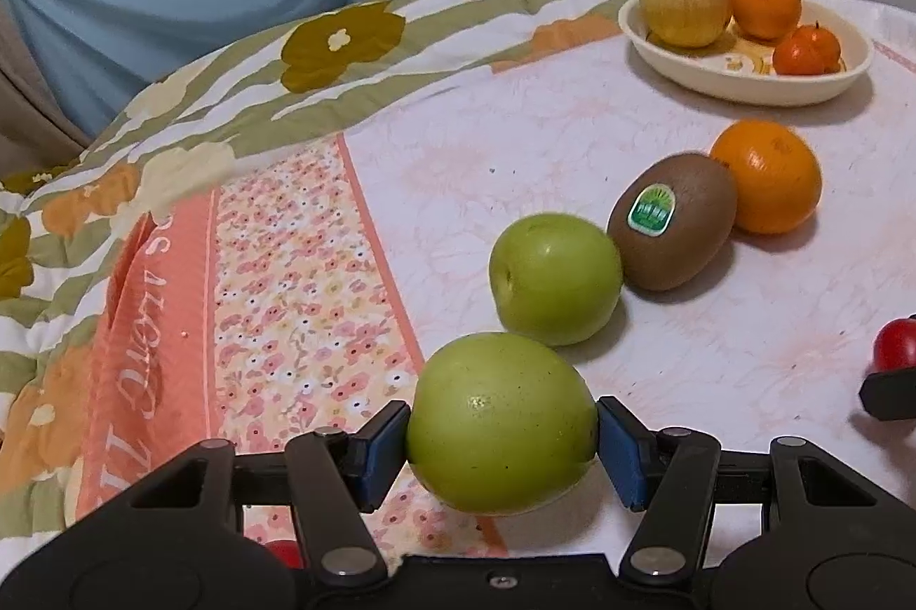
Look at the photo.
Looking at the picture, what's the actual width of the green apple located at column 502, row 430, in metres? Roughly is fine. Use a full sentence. To grasp the green apple located at column 502, row 430, the gripper must open about 0.05m.
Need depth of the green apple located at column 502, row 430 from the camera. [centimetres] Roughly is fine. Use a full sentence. The camera is separated from the green apple located at column 502, row 430 by 12cm.
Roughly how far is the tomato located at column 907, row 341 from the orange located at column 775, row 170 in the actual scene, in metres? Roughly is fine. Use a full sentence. The actual distance between the tomato located at column 907, row 341 and the orange located at column 775, row 170 is close to 0.10m.
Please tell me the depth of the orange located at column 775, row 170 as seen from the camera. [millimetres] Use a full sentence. In camera coordinates, the orange located at column 775, row 170 has a depth of 207mm.
